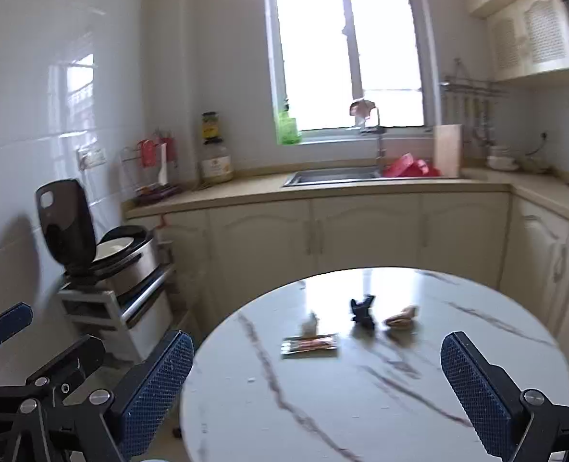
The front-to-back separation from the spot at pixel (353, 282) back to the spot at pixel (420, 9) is 2.3 feet.
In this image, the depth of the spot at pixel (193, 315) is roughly 4.3 feet.
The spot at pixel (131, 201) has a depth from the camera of 4.2 feet.
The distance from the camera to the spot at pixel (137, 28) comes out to 3.9 feet.
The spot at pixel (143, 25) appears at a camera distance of 4.1 feet.
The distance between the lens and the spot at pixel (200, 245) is 4.0 feet.
